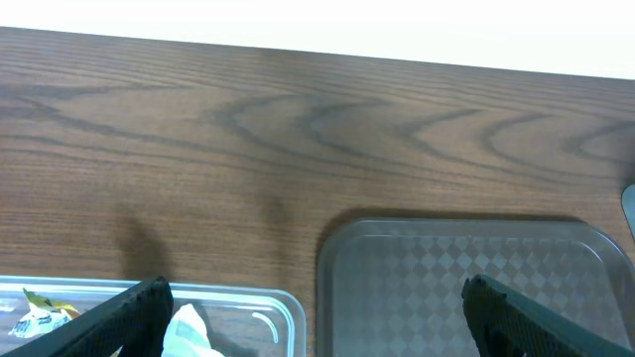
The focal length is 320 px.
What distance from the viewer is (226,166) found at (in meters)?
0.32

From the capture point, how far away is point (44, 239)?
0.28 metres

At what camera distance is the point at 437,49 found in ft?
1.25

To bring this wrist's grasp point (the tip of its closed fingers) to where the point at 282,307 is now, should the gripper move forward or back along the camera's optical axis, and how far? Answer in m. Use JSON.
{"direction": "forward", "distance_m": 0.181}

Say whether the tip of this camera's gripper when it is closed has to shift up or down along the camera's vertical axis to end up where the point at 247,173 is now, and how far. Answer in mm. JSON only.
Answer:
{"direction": "up", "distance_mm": 39}

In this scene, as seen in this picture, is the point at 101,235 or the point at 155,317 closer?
the point at 155,317

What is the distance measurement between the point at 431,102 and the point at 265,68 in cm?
19.6

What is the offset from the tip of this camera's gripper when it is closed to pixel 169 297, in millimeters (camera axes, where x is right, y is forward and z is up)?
(-44, 0, -2)

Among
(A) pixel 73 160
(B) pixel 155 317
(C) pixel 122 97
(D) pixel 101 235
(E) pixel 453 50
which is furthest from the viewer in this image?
(E) pixel 453 50

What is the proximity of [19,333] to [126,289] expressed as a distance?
7.8 cm

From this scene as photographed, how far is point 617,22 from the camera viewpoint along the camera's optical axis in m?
0.34

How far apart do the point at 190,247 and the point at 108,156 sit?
0.417 feet

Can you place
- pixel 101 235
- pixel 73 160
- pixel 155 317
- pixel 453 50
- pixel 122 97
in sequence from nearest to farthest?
pixel 155 317
pixel 101 235
pixel 73 160
pixel 122 97
pixel 453 50

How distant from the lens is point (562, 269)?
31.0 cm

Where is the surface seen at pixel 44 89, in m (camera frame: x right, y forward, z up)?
(-0.293, 0.339, 0.095)

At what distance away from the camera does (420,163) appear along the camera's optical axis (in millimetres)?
342

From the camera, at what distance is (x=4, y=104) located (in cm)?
32.8

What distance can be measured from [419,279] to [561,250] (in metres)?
0.15

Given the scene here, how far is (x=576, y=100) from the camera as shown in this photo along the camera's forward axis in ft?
1.29

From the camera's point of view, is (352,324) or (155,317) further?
(352,324)

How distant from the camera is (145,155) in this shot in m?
0.32

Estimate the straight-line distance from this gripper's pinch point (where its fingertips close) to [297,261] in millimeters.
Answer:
204

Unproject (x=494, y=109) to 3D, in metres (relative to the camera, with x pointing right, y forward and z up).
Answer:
(0.205, 0.378, 0.082)

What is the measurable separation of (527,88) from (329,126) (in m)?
0.26

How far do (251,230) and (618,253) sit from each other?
0.36 m

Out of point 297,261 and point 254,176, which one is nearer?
point 297,261

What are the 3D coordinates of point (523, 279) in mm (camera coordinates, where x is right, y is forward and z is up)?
(193, 303, -95)
